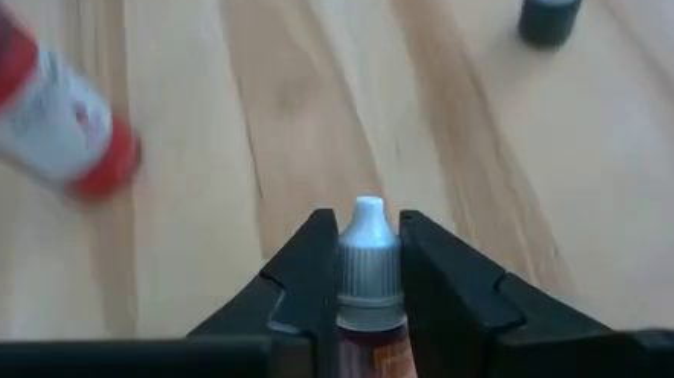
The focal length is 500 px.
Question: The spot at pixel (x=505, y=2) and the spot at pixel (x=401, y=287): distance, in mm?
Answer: 133 mm

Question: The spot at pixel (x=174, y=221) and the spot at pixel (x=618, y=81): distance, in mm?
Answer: 158 mm

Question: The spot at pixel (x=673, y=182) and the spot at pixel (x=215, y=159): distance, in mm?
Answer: 149 mm

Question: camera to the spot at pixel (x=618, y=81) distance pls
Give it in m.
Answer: 0.165 m or so.

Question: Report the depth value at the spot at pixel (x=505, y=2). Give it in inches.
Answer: I'd estimate 7.3 in.

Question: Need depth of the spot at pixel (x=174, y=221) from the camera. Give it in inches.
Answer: Maybe 6.8 in.

